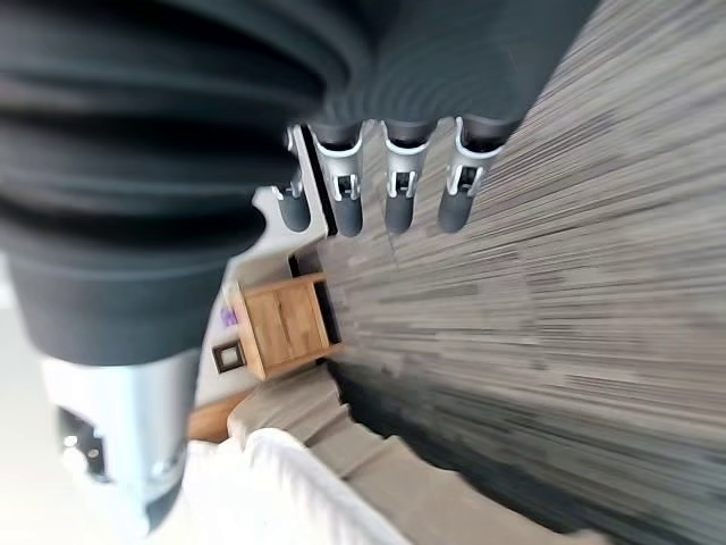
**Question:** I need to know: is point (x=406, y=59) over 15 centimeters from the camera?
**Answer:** No

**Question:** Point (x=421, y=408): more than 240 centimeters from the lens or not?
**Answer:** No

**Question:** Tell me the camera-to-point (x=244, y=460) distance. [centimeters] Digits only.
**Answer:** 104.1

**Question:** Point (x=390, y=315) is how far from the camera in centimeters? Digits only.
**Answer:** 106.4

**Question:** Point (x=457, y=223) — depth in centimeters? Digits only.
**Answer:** 15.6

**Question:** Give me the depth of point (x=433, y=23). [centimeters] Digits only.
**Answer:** 6.2

